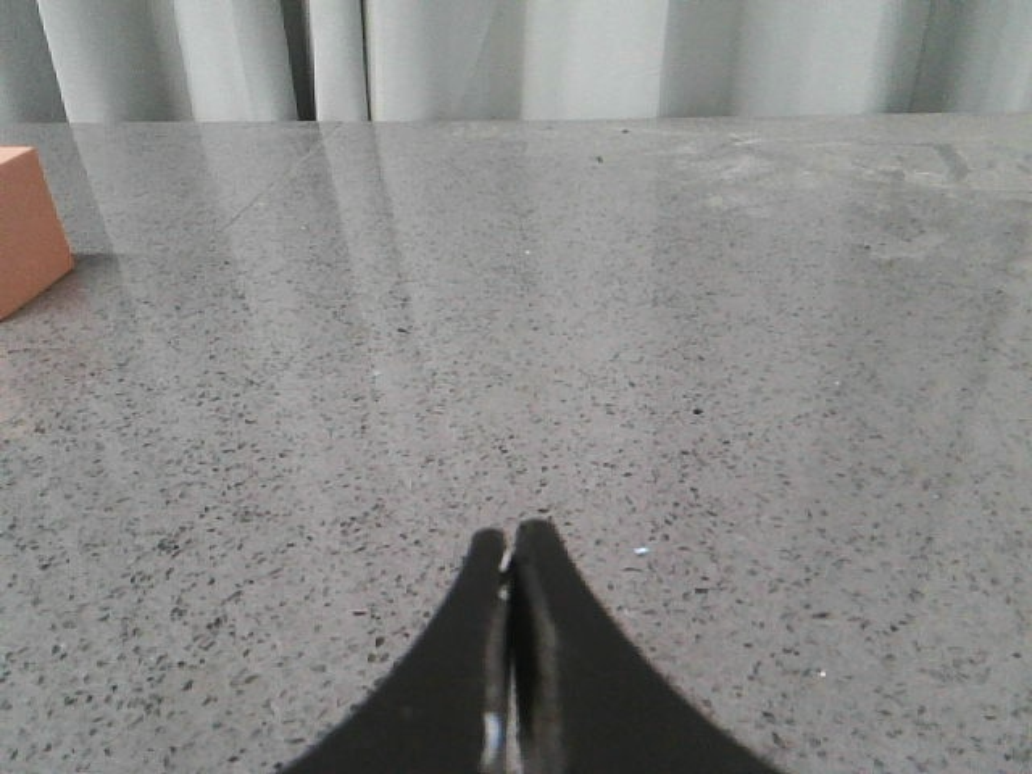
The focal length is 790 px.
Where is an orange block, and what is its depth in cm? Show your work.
Position in the image: (34, 245)
Edge pixels: (36, 152), (36, 294)
Size in the image = 294 − 152 = 142 px
Physical size ≈ 6.4 cm
Depth = focal length × physical size ÷ size in the image = 790 × 6.4 ÷ 142 = 35.6 cm
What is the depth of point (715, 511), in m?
0.228
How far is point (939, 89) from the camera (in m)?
0.636
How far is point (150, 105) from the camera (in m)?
0.682
